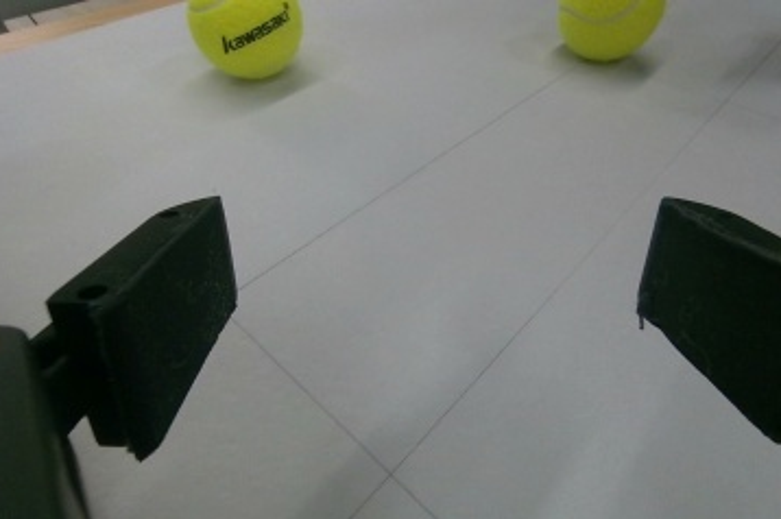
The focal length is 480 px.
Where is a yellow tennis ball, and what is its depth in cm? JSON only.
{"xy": [245, 31], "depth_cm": 26.2}
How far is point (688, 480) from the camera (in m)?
0.140
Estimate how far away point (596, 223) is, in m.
0.218
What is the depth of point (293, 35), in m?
0.282
